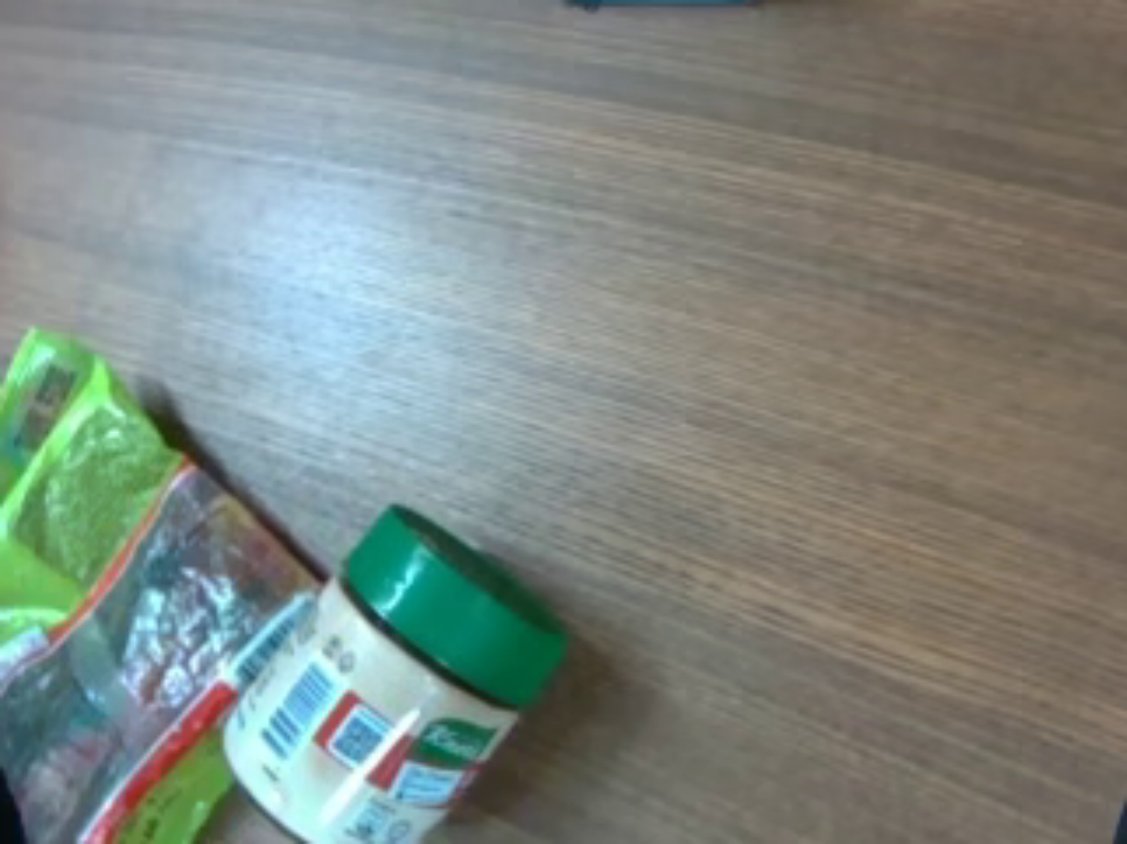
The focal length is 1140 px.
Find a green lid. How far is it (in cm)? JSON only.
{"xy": [446, 597], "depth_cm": 29.7}
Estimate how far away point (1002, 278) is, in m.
0.339
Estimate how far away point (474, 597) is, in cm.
29.7
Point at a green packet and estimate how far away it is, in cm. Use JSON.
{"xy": [89, 628], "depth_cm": 38.1}
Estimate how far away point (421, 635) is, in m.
0.297
